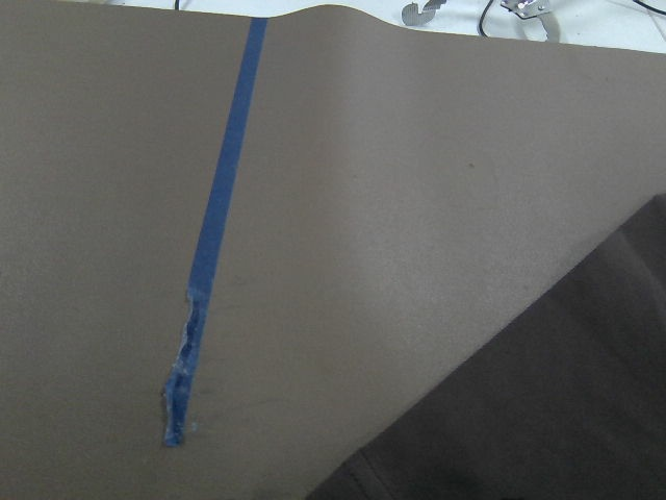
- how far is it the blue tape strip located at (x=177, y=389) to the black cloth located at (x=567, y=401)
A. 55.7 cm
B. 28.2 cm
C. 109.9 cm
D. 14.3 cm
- D.
